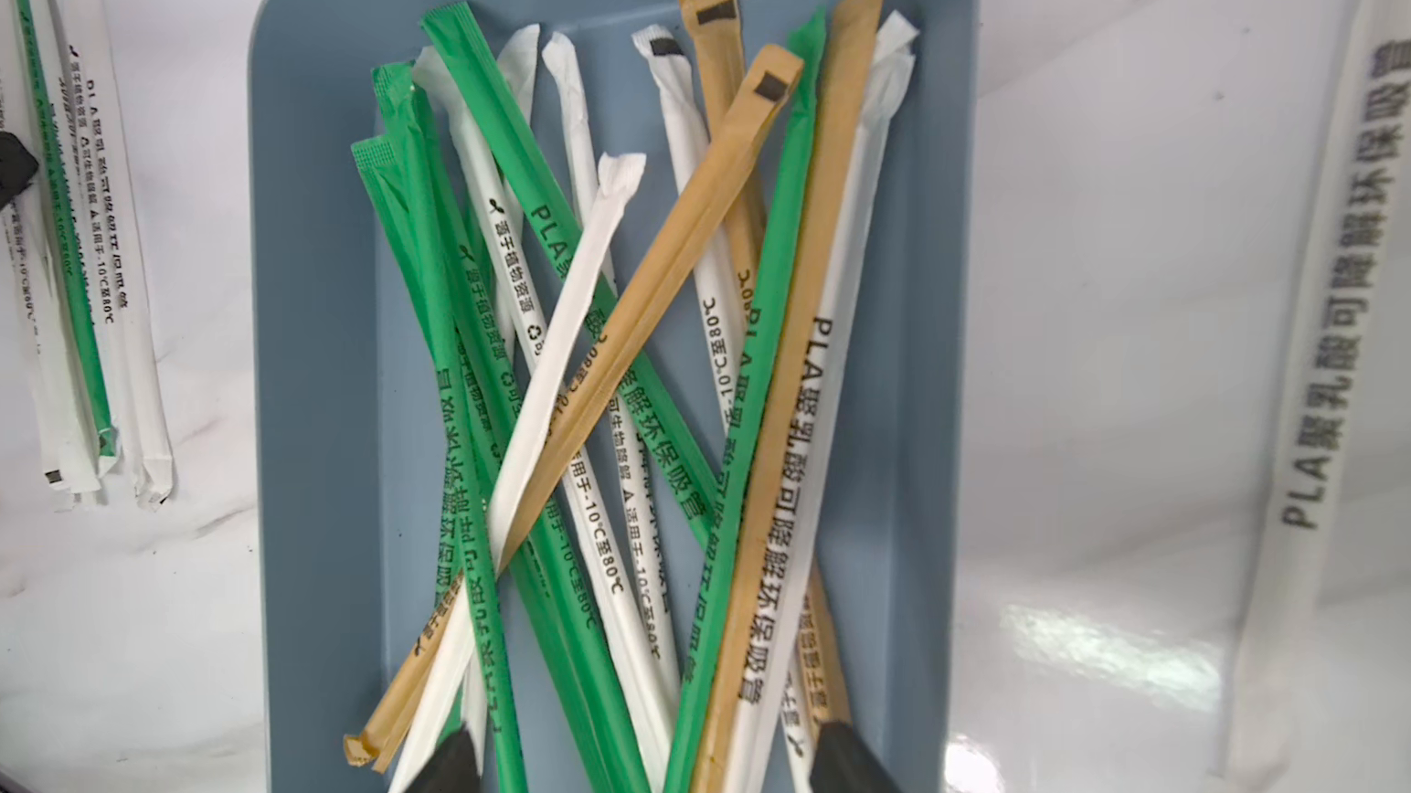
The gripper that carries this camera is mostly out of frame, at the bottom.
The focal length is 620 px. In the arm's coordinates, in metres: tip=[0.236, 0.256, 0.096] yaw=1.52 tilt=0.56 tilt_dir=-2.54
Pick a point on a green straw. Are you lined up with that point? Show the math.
Green straw: at (805, 45)
Spot straight below the gripper: (735, 654)
Offset right in the image ≈ 0.015 m
Offset up in the image ≈ 0.135 m
Image right, in the arm's axes = (cos(yaw), sin(yaw)) = (cos(1.52), sin(1.52)) = (0.051, 0.999)
Image up, in the arm's axes = (-sin(yaw), cos(yaw)) = (-0.999, 0.051)
Move = offset right × image right + offset up × image up = 0.015 × (0.051, 0.999) + 0.135 × (-0.999, 0.051) = (-0.134, 0.022) m
New position = tip + move = (0.236, 0.256) + (-0.134, 0.022) = (0.102, 0.278) m
Length of the move = √((-0.134)² + 0.022²) = 0.136 m
Lined up (within 0.02 m)? 0.136 ≥ 0.02, so no
